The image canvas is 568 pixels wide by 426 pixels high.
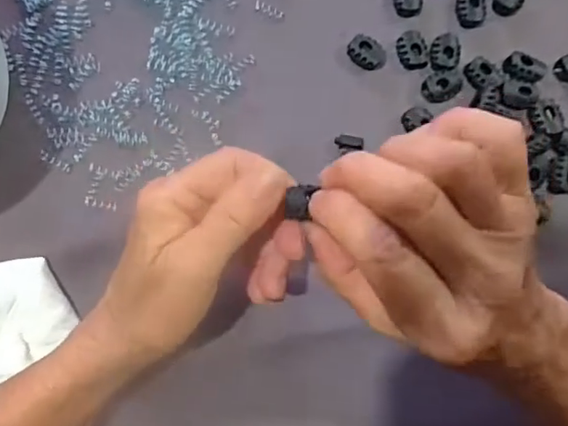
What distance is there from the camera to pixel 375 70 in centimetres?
32.8

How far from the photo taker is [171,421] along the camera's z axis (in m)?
0.288

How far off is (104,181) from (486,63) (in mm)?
238

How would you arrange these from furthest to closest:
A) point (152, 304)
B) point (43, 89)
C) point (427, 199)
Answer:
point (43, 89)
point (152, 304)
point (427, 199)

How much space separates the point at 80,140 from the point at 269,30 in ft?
0.439

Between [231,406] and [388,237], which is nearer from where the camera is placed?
[388,237]

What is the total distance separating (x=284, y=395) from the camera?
0.996ft

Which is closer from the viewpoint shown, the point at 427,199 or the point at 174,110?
the point at 427,199

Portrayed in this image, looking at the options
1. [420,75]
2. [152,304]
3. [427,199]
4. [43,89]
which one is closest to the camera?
[427,199]

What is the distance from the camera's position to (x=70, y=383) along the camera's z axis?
0.747 feet

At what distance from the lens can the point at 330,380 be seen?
1.007ft

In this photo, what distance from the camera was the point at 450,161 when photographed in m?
0.197

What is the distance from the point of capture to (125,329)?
8.74 inches

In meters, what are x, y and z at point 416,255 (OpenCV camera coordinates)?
(0.045, 0.015, 0.200)

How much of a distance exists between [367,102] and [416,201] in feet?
0.463

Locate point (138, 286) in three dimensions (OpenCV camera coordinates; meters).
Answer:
(-0.064, 0.032, 0.222)

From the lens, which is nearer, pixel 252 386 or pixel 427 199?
pixel 427 199

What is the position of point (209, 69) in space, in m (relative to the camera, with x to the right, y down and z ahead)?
(-0.046, -0.087, 0.309)

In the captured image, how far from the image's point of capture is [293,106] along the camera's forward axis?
1.052 feet

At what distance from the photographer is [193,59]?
307 mm

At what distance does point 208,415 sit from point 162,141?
0.513 ft

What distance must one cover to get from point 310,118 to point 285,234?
9.6 cm
